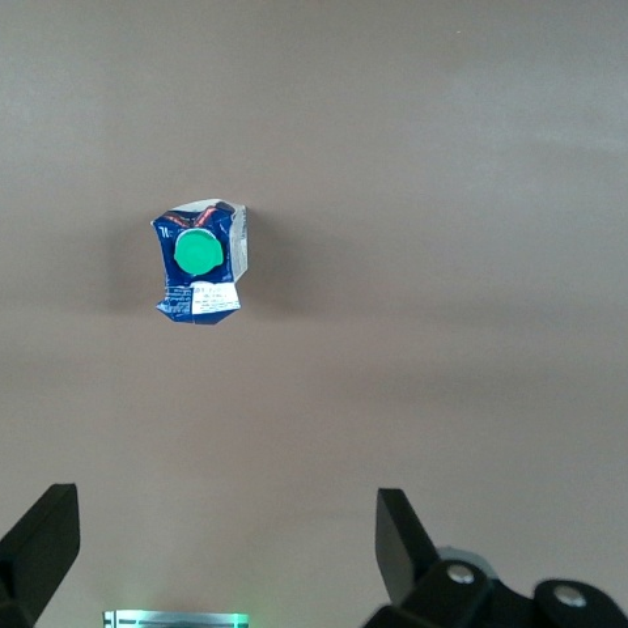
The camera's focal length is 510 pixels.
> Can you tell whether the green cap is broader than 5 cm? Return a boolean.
false
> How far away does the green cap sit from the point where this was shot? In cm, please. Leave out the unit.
36.4
